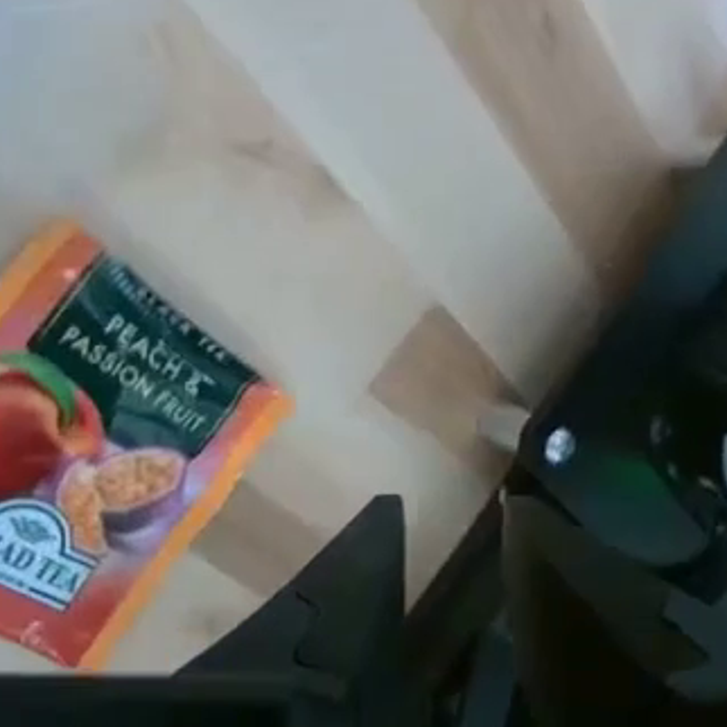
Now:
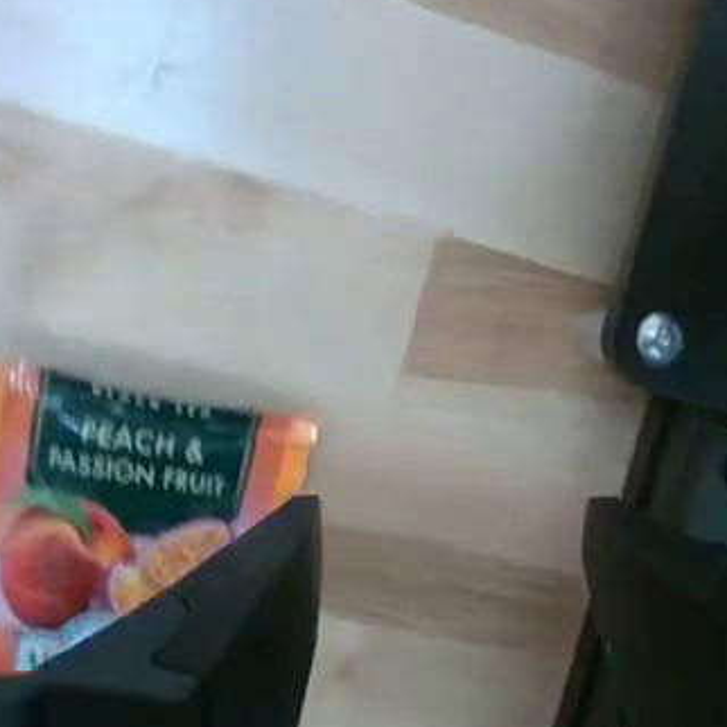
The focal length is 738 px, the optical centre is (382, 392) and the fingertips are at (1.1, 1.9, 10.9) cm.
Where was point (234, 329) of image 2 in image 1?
[263, 294]
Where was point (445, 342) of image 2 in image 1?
[403, 381]
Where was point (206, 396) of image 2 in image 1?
[220, 339]
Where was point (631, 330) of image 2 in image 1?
[545, 434]
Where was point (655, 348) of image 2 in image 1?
[555, 451]
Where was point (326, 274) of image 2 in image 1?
[351, 287]
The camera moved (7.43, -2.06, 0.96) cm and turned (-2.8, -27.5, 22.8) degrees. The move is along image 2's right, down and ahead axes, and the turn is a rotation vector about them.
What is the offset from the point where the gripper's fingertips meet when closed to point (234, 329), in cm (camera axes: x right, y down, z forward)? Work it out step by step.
Match in image 1: (263, 294)
Lens distortion: small
Corrected for the turn = (263, 294) rotated by (2.8, 27.5, -22.8) degrees = (579, 238)
Parallax in x = 579 − 234 = 345 px
Pixels from centre = 579 − 382 = 197 px
Depth = (focal length × move right − pixels from centre × move ahead) ÷ parallax = (738 × 7.43 − 197 × 0.96) ÷ 345 = (5483.34 − 189.12) ÷ 345 = 5294.22 ÷ 345 = 15.3 cm
Right of the camera = (x − centre x) × depth ÷ focal length = (234 − 382) × 15.3 ÷ 738 = -3.1 cm
Down from the camera = (y − centre y) × depth ÷ focal length = (329 − 392) × 15.3 ÷ 738 = -1.3 cm
Offset = (right, down, depth) − fingertips = (-3.1, -1.3, 15.3) − (1.1, 1.9, 10.9) = (-4.2, -3.2, 4.4) cm
Between the fingers? no
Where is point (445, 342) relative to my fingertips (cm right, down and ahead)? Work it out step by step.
Match in image 1: (403, 381)
Lens distortion: small
Corrected for the turn = (403, 381) rotated by (2.8, 27.5, -22.8) degrees = (768, 255)
Parallax in x = 768 − 445 = 323 px
Pixels from centre = 768 − 382 = 386 px
Depth = (focal length × move right − pixels from centre × move ahead) ÷ parallax = (738 × 7.43 − 386 × 0.96) ÷ 323 = (5483.34 − 370.56) ÷ 323 = 5112.78 ÷ 323 = 15.8 cm
Right of the camera = (x − centre x) × depth ÷ focal length = (445 − 382) × 15.8 ÷ 738 = 1.3 cm
Down from the camera = (y − centre y) × depth ÷ focal length = (342 − 392) × 15.8 ÷ 738 = -1.1 cm
Offset = (right, down, depth) − fingertips = (1.3, -1.1, 15.8) − (1.1, 1.9, 10.9) = (0.2, -3.0, 4.9) cm
Between the fingers? no
